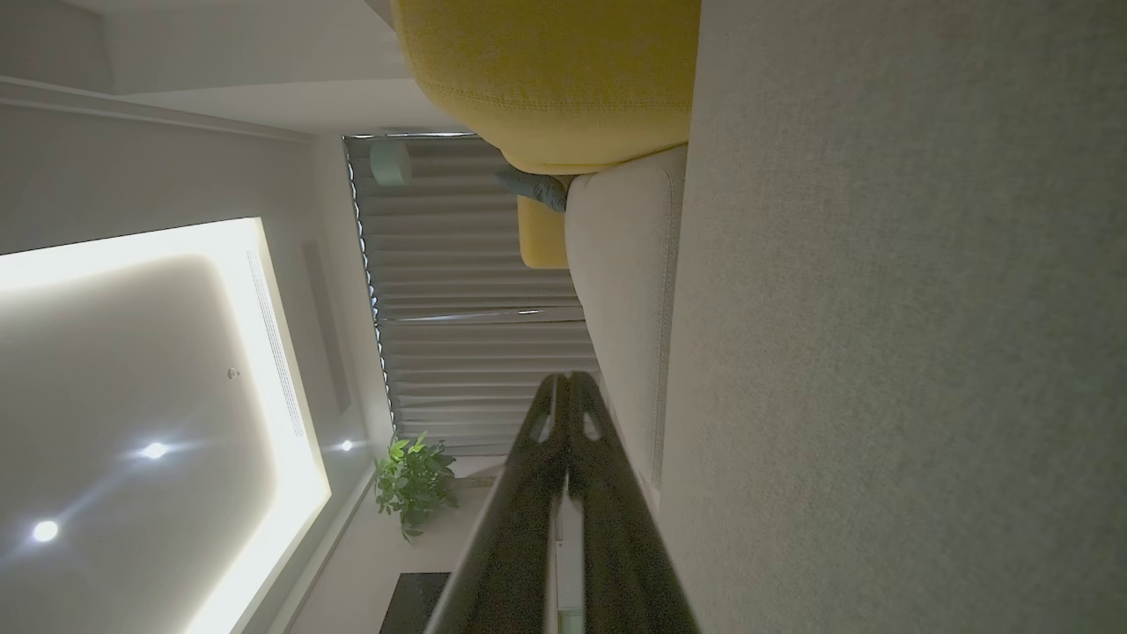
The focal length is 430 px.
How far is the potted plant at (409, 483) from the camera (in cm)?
344.0
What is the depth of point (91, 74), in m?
1.54
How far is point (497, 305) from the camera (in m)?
3.95
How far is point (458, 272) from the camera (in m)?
3.84
